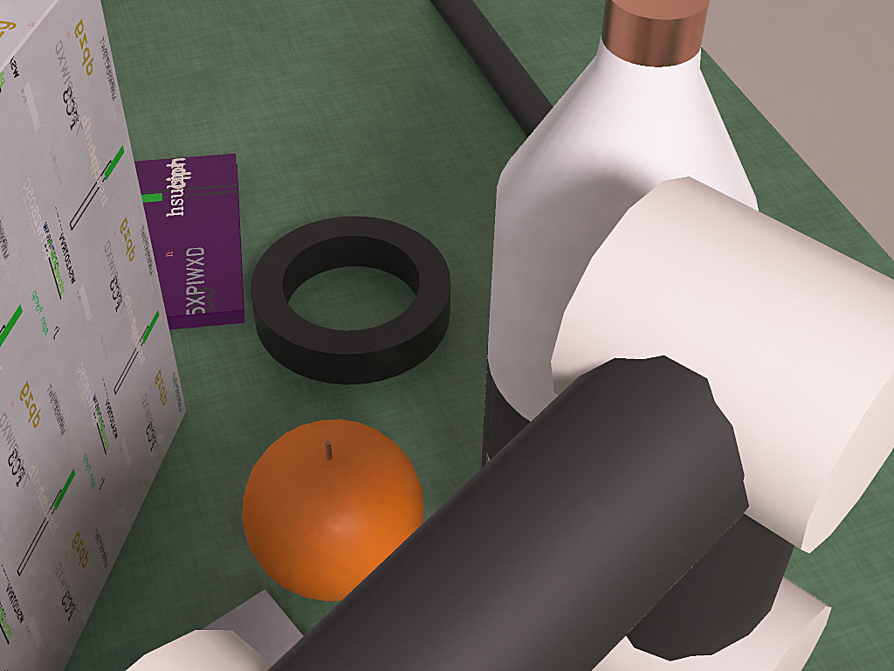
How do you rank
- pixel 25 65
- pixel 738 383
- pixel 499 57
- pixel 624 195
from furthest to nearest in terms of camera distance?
pixel 499 57
pixel 25 65
pixel 624 195
pixel 738 383

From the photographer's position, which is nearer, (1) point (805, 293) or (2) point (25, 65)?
(1) point (805, 293)

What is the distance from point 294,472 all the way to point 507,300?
0.157 meters

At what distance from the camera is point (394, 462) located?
0.552 m

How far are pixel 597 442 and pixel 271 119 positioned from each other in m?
0.596

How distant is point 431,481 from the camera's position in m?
0.628

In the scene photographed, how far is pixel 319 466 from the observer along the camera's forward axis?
53.9 cm

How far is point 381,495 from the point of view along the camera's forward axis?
53.8cm

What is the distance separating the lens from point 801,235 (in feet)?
1.009

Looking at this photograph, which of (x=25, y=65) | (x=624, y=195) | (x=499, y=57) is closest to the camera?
(x=624, y=195)

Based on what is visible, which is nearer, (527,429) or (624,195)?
(527,429)

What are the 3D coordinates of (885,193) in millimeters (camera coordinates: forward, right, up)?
(1951, 684, 221)

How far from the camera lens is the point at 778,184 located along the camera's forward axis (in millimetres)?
795

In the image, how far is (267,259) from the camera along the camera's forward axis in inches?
27.76

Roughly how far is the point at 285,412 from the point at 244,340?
5.9 centimetres

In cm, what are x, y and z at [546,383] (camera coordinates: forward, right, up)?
(43.5, 3.5, -1.7)

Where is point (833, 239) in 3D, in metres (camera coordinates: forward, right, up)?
(0.760, 0.234, 0.058)

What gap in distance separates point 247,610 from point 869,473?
1.021 feet

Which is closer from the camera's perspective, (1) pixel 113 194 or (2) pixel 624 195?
(2) pixel 624 195

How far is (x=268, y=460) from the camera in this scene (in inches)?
21.75

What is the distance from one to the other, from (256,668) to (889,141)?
6.418 feet

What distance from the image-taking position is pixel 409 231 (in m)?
0.723

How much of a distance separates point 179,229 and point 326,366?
14.7cm
